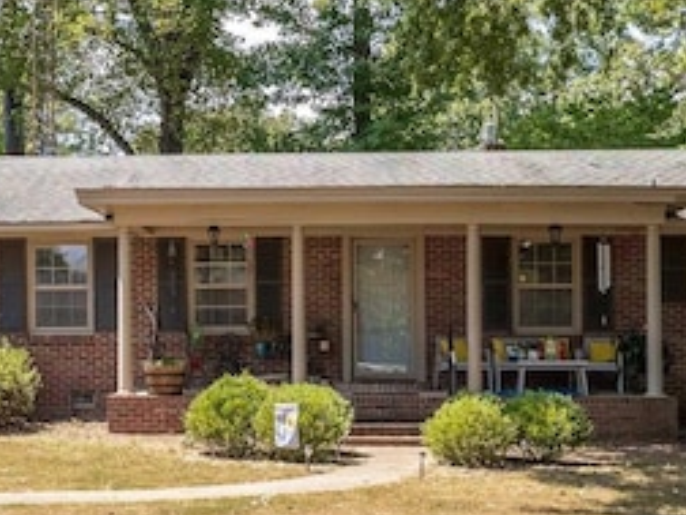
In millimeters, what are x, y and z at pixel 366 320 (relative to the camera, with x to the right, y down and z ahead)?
(324, 911, 15140)

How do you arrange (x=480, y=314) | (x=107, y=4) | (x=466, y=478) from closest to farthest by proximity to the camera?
(x=466, y=478) < (x=480, y=314) < (x=107, y=4)

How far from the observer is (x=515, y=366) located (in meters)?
13.8

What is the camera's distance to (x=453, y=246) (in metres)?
15.0

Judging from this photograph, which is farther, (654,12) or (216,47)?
(216,47)

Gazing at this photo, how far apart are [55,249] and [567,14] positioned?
764 centimetres

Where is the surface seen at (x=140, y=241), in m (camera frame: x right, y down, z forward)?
(-2.91, -0.22, 15.04)

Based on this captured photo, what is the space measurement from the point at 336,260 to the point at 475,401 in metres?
4.19

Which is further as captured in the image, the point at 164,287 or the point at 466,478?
the point at 164,287

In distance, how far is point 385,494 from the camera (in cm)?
942

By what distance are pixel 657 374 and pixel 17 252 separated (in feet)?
29.1

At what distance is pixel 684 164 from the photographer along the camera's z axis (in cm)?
1683

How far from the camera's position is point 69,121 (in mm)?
37418

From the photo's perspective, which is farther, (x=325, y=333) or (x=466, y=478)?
(x=325, y=333)

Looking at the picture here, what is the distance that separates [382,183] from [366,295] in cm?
235

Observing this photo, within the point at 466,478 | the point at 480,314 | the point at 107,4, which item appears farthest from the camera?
the point at 107,4

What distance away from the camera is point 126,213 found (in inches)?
527

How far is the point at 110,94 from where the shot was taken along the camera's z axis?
29.3 metres

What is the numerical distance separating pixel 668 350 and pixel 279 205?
5832mm

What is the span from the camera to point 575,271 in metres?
15.1

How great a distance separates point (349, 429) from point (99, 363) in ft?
14.3

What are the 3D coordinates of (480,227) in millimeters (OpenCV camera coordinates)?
(1805, -382, 14020)

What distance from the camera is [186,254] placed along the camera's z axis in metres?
15.1
